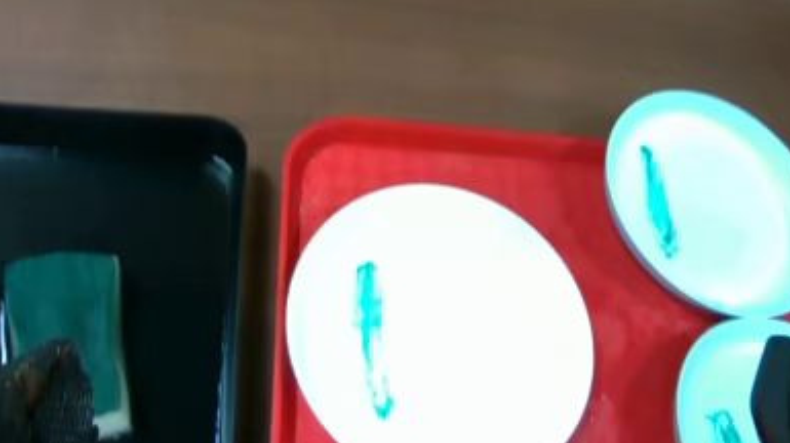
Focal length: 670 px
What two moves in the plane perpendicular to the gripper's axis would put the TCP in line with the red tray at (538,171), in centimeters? Shift 8.5 centimeters to the right and 16.9 centimeters down.
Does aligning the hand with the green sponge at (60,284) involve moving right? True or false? False
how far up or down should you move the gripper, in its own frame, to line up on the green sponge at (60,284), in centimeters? Go 14.2 centimeters down.
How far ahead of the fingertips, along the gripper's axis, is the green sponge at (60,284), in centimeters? 19.8 centimeters along the approach axis.
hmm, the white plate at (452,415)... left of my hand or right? For the white plate at (452,415), it's right.
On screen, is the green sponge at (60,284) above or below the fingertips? In the shot, the green sponge at (60,284) is above the fingertips.
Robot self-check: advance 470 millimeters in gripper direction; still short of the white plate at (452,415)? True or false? False
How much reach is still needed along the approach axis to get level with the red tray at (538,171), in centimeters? Estimated 36.7 centimeters.
